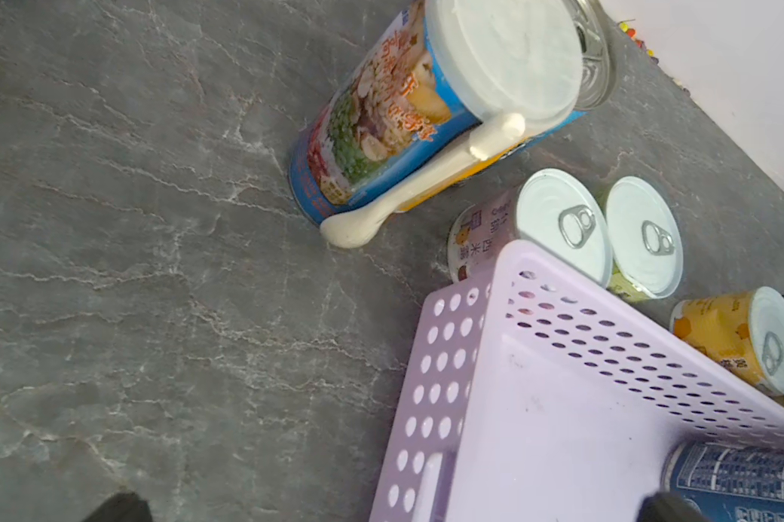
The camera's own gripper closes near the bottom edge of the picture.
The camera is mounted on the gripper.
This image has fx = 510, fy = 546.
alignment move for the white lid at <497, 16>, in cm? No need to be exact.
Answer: 4 cm to the right; 7 cm up.
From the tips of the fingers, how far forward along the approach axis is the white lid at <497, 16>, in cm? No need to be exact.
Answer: About 12 cm.
